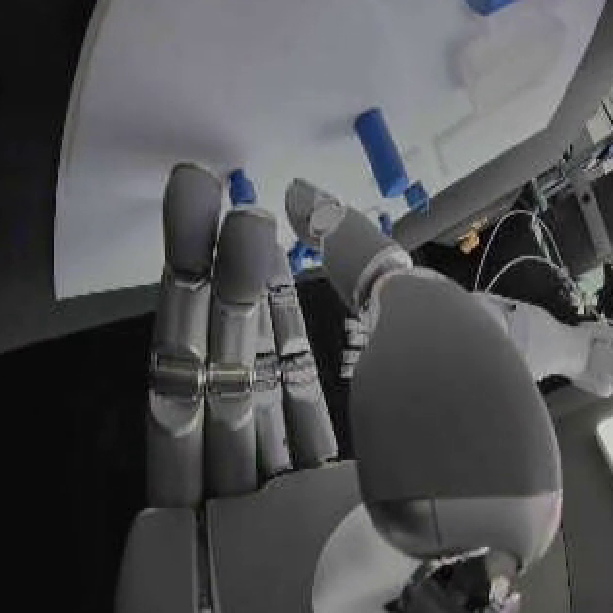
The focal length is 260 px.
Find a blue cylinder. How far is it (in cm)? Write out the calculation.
Position in the image: (383, 154)
Edge pixels: (365, 111), (398, 194)
Size in pixels = √((398 − 365)² + (194 − 111)²) = 89 px
Actual size ≈ 4.1 cm
Distance from the camera = focal length × actual size / size in pixels = 260 × 4.1 / 89 = 12.0 cm
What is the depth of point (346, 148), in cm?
15.8
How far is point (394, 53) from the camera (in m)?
0.099
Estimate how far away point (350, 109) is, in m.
0.125
